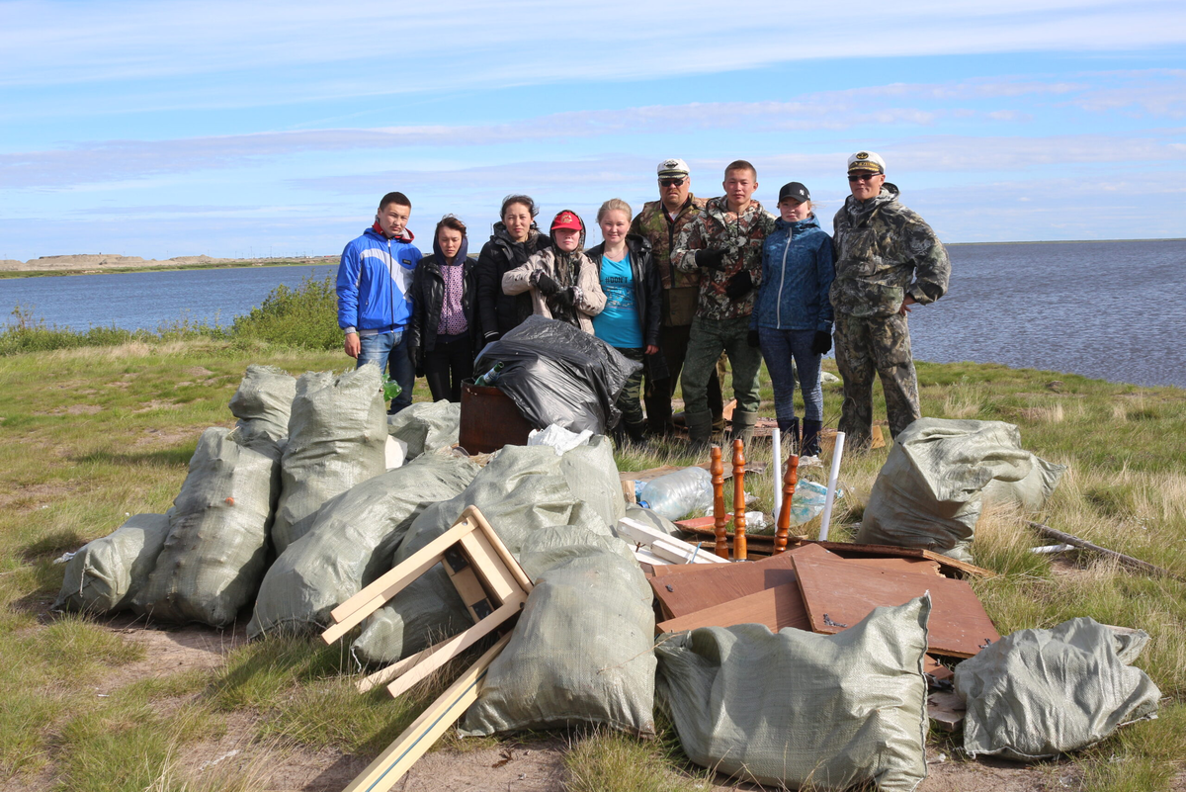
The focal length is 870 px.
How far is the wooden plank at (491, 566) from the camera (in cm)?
309.6
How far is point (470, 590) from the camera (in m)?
3.191
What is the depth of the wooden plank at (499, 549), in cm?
310.2
